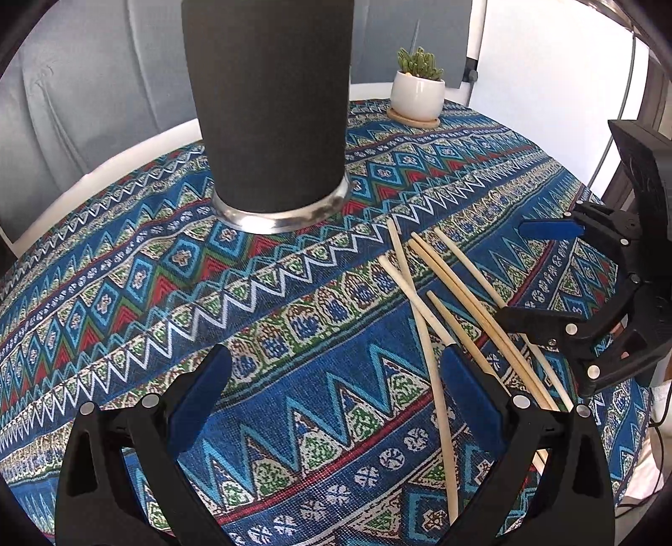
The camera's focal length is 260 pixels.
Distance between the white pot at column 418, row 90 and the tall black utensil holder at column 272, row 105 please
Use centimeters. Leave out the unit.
26.8
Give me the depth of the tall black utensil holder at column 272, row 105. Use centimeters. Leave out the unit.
11.1
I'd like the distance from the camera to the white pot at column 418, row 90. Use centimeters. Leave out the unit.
27.3
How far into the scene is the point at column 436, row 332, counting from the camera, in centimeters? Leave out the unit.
13.1
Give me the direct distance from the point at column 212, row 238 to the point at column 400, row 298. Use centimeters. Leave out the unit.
13.2
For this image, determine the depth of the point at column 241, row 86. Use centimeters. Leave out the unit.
9.9
